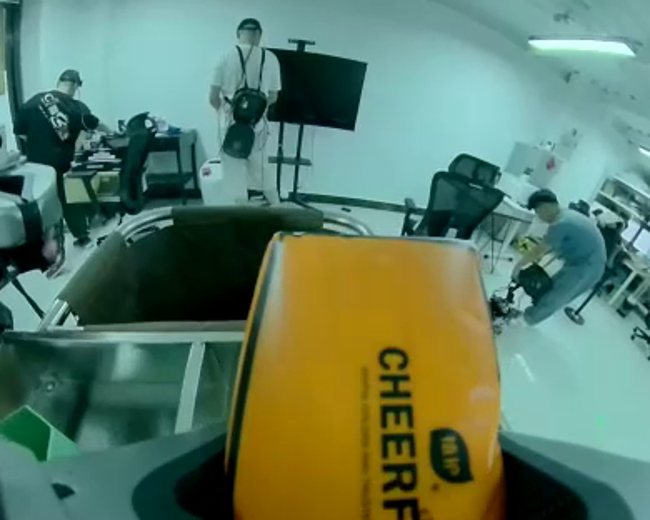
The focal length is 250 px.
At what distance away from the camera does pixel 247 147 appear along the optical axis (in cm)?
197.4

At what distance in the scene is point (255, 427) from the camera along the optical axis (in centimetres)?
8.2

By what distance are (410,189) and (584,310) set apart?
109.92 inches

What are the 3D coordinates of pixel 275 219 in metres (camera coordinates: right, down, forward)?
(-0.089, -0.074, 0.461)

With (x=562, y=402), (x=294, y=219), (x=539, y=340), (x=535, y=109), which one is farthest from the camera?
(x=535, y=109)

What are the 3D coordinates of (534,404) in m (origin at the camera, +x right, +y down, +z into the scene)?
(1.385, 0.932, 1.134)

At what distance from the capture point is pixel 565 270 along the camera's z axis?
1329 mm

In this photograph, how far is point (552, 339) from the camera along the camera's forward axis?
5.350 feet

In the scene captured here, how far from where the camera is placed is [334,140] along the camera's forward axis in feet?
9.681

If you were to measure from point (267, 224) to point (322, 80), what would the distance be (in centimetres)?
243.4

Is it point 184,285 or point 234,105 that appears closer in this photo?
point 184,285

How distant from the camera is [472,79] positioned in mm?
2466

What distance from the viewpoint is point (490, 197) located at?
1.399 metres

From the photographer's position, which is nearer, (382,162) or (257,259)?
(257,259)

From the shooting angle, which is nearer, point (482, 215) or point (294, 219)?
point (294, 219)

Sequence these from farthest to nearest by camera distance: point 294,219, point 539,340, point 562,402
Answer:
point 539,340 > point 562,402 > point 294,219

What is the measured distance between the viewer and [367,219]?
316.6 centimetres

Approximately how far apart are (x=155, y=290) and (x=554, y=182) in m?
4.627

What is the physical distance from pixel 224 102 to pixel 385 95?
1.792 metres

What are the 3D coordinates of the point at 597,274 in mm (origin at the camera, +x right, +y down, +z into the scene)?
(1844, 9, 1125)

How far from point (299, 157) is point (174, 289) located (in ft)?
8.450

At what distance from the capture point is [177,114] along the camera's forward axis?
2.575 metres

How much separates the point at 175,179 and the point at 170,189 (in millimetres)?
210
